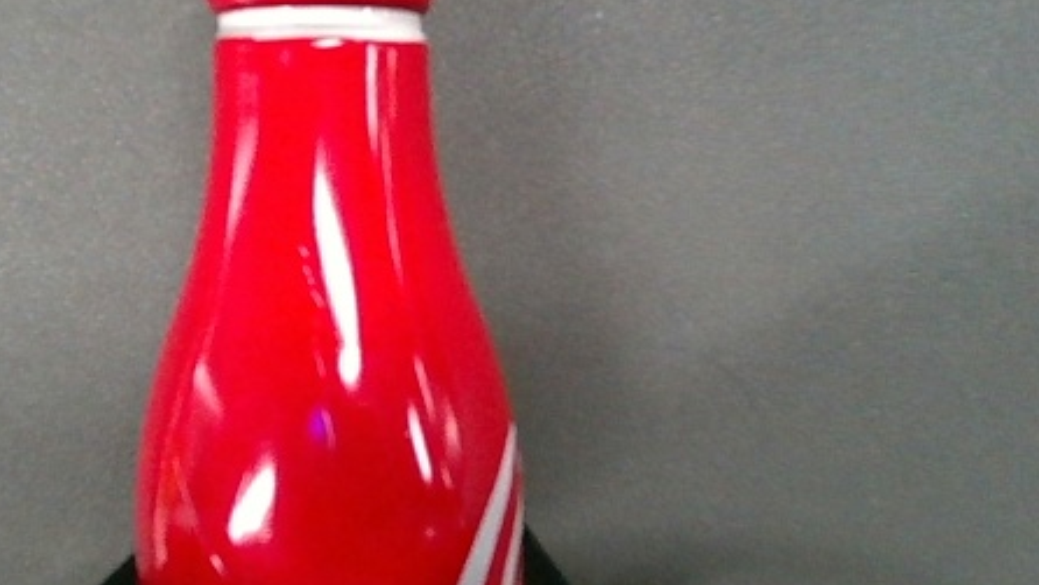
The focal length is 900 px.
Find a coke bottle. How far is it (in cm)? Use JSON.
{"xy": [327, 511], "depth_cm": 10.2}
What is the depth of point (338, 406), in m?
0.10
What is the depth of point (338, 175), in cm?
10.6
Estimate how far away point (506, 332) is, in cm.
14.9
